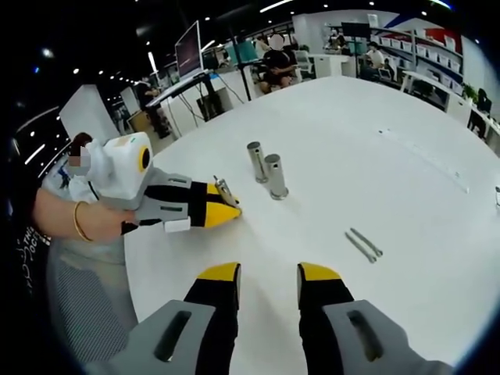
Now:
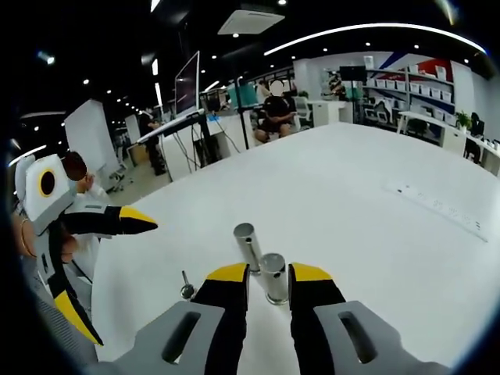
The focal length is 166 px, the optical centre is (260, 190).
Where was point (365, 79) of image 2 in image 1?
[369, 36]
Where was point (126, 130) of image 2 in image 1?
[123, 104]
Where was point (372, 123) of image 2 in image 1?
[375, 78]
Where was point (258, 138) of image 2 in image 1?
[262, 89]
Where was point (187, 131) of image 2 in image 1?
[192, 91]
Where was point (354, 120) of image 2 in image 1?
[357, 75]
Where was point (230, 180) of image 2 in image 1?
[238, 124]
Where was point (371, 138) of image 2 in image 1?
[365, 90]
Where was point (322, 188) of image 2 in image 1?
[314, 126]
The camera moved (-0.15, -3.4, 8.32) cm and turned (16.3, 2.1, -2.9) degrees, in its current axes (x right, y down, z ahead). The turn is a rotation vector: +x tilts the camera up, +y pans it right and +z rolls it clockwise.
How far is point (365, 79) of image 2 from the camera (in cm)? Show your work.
In image 1: (369, 36)
Lens distortion: too large to triangulate
Depth ≈ 244.6 cm
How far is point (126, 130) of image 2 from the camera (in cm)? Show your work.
In image 1: (123, 104)
Lens distortion: too large to triangulate
Depth ≈ 343.0 cm
